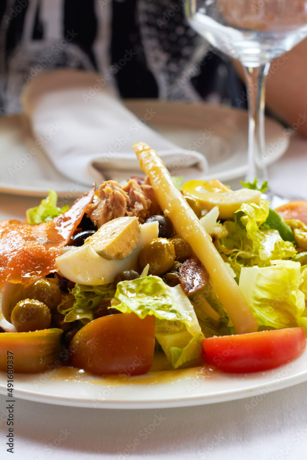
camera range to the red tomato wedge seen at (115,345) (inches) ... 13.0
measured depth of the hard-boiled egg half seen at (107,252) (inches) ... 14.1
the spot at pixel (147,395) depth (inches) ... 12.1
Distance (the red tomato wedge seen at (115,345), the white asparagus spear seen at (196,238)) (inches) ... 2.9
